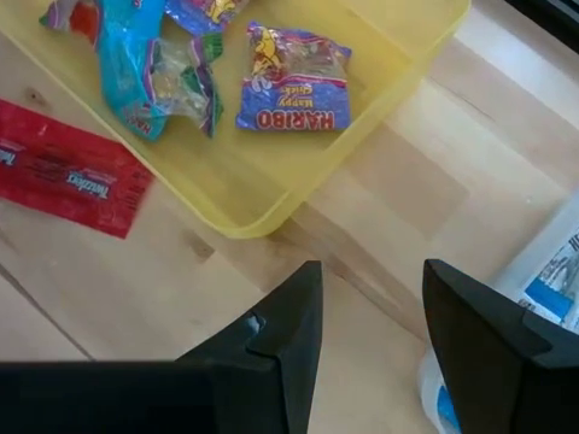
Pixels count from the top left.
If the goal is to get the red candy packet at 37,162 nearer the photo's vertical midline, should I tap its right or left side?
[A] right [B] left
[B]
Which direction, left or right as seen in the image, should the red candy packet at 37,162 be nudged to get it closer to the purple packet at 294,98?
[A] left [B] right
[B]
In a left-right flipped copy of this image, is the gripper to the left or right of the purple packet at 294,98?
[A] left [B] right
[A]
